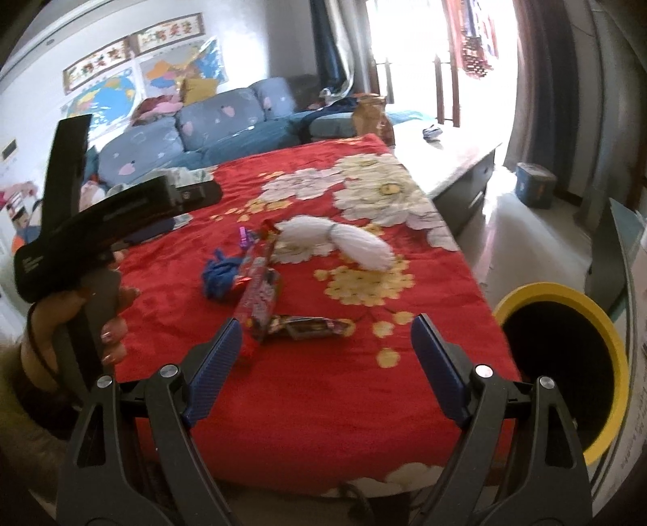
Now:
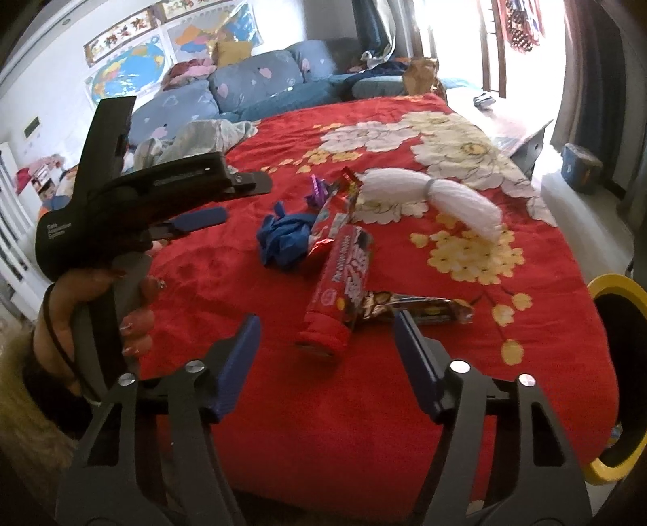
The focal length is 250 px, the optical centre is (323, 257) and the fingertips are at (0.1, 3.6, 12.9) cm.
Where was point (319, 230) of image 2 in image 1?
[243, 271]
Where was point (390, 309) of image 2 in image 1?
[285, 327]
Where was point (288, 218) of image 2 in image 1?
[224, 261]
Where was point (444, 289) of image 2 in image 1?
[333, 311]
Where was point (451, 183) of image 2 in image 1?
[348, 227]
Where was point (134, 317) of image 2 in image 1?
[110, 326]
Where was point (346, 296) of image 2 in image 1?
[253, 317]
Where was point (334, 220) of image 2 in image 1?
[254, 263]
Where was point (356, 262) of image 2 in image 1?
[263, 293]
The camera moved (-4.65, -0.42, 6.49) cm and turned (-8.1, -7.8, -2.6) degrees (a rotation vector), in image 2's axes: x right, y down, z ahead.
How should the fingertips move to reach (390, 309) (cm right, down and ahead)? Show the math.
Same point in image 1: (285, 327)
Lens distortion: small
With the camera's turn undone = (285, 327) rotated by (8.1, 7.8, 2.6) degrees = (318, 289)
Disparity in x = 318 - 390 = -72 px
Pixels from centre = 318 - 323 = -5 px
Depth = (focal length × move right - pixels from centre × move ahead) / disparity = (250 × (-4.65) - (-5) × 6.49) / (-72) = (-1162.5 - (-32.45)) / (-72) = -1130.05 / (-72) = 15.7 cm
Right of the camera ≈ 4.4 cm
Down from the camera ≈ 3.4 cm
Offset = (right, down, depth) - fingertips = (4.4, 3.4, 15.7) - (0.1, 3.6, 12.9) = (4.3, -0.2, 2.8) cm
Between the fingers? no
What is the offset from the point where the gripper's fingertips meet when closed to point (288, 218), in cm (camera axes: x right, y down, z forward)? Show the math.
Same point in image 1: (224, 261)
Lens distortion: too large to triangulate
Estimated depth ≈ 22.3 cm
Right of the camera = (x - centre x) × depth / focal length = (288 - 323) × 22.3 / 250 = -3.1 cm
Down from the camera = (y - centre y) × depth / focal length = (218 - 257) × 22.3 / 250 = -3.5 cm
Offset = (right, down, depth) - fingertips = (-3.1, -3.5, 22.3) - (0.1, 3.6, 12.9) = (-3.2, -7.1, 9.4) cm
Between the fingers? no
